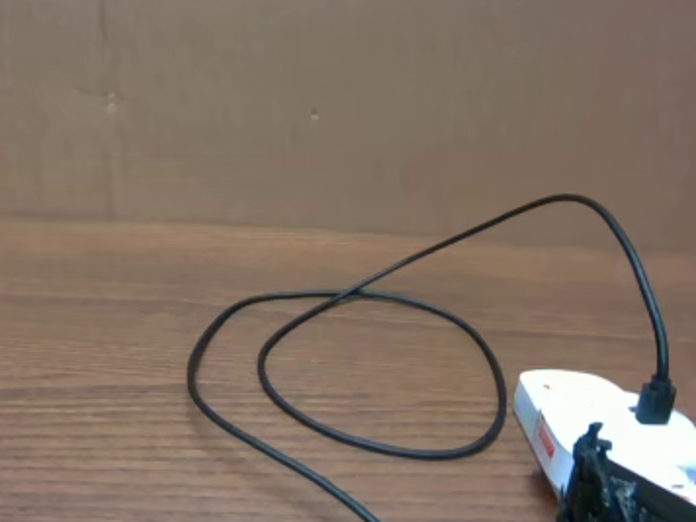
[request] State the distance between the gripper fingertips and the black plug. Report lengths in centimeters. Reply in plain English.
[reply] My estimate: 27.4 centimetres.
